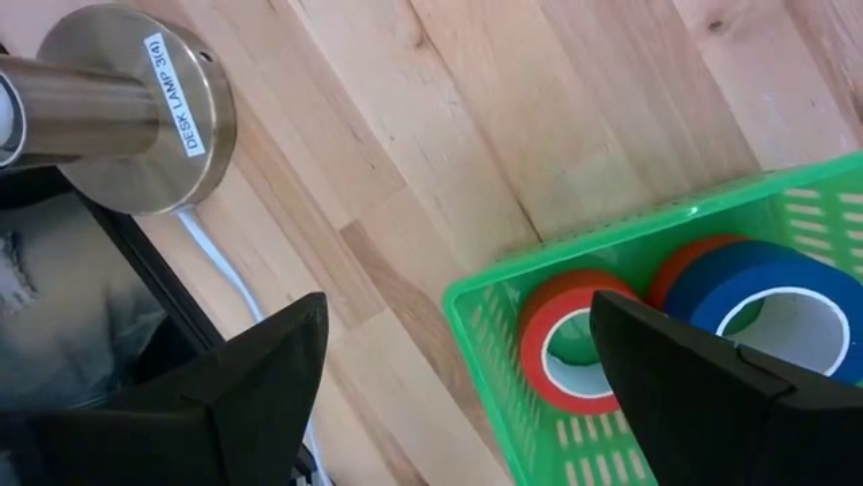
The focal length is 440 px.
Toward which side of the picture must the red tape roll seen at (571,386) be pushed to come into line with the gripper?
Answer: left
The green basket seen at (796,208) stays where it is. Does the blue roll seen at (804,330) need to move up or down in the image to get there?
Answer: up
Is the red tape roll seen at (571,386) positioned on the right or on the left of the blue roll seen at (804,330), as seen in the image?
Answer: left
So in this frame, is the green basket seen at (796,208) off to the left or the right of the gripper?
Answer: right
